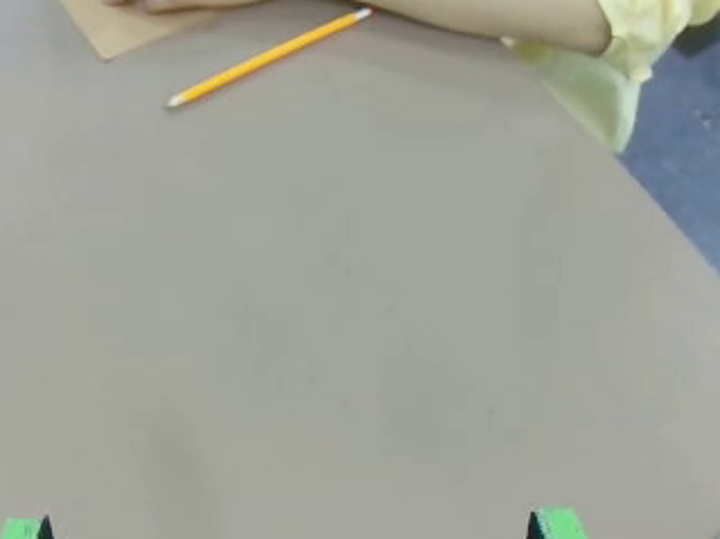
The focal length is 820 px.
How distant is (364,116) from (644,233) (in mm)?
217

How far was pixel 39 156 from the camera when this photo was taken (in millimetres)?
535

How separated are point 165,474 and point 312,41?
337mm

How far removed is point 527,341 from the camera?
20.22 inches

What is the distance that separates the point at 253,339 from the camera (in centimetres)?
49.3

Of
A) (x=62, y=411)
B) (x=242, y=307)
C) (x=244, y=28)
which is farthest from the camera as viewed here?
(x=244, y=28)

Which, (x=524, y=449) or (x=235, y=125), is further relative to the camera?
(x=235, y=125)

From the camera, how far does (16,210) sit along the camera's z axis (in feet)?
1.686

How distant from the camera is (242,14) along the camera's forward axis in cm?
61.5

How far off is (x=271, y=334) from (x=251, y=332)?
0.041ft

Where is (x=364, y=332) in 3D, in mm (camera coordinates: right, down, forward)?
(3, 39, 503)

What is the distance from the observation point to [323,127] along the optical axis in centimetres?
57.1

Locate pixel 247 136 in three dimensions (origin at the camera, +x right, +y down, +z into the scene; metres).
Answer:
(-0.077, -0.093, 0.561)

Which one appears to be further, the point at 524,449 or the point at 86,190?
the point at 86,190

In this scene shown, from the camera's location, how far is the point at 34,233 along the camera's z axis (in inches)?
19.99

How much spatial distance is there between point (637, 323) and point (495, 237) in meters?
0.112

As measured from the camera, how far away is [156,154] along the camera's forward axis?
54.6 cm

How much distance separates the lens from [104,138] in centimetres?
54.7

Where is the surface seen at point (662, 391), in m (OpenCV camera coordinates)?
(0.198, 0.078, 0.509)

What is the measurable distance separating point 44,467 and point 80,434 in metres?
0.029

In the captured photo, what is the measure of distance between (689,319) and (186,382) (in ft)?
1.107

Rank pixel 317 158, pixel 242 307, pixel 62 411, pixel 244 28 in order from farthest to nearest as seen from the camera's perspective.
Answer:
pixel 244 28
pixel 317 158
pixel 242 307
pixel 62 411
